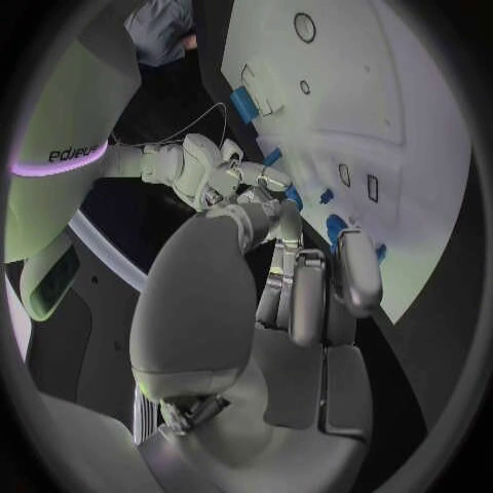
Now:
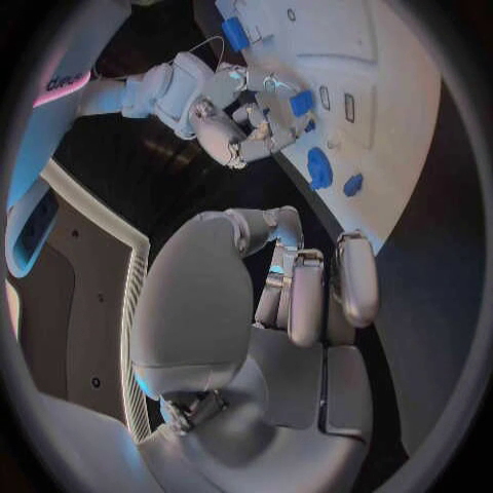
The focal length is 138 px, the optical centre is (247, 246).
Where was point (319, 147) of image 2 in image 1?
[338, 215]
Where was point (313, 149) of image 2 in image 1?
[332, 216]
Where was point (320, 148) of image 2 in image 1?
[339, 216]
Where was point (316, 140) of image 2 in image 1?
[335, 209]
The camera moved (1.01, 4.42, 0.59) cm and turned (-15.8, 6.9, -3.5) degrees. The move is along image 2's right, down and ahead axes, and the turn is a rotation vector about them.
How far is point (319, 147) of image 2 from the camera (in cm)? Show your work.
In image 1: (338, 215)
Lens distortion: too large to triangulate
Depth by eye ≈ 18.4 cm
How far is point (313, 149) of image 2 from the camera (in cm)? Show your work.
In image 1: (332, 216)
Lens distortion: too large to triangulate
Depth by eye ≈ 19.5 cm
